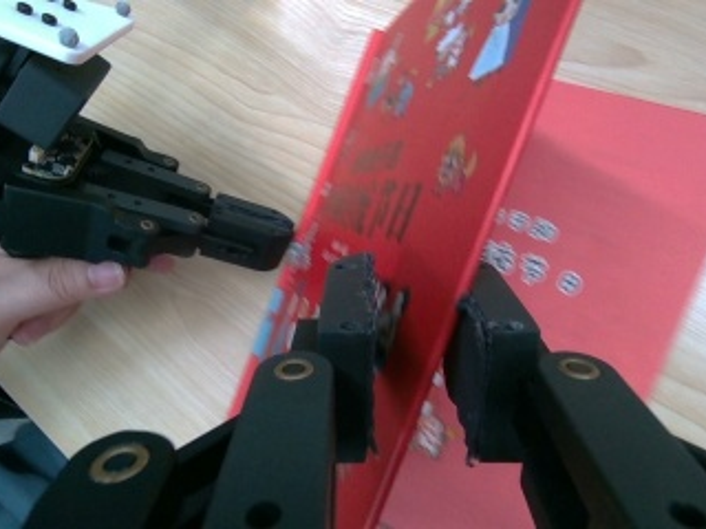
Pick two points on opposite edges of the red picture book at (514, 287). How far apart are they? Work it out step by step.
Physical size ≈ 17.3 cm
Opposite edges: (309, 201), (663, 350)
Size in the image = √((663 - 309)² + (350 - 201)²) = 384 px
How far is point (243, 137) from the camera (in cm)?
27.2
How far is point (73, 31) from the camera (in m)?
0.147
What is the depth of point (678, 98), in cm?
20.7
